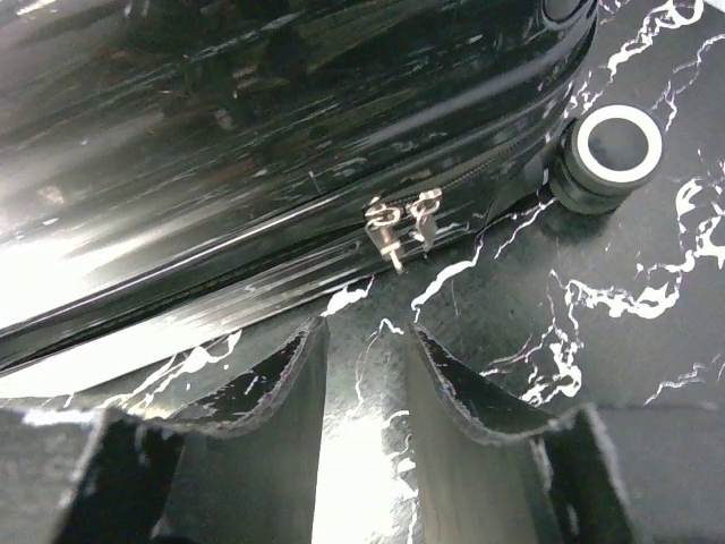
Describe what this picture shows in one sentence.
A glossy black hard-shell suitcase with metal zipper pulls and a black wheel with a white ring lies on a dark marble-patterned surface with white veins, with two dark gripper fingers in the foreground.
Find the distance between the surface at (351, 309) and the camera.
The surface at (351, 309) sits about 29.7 centimetres away.
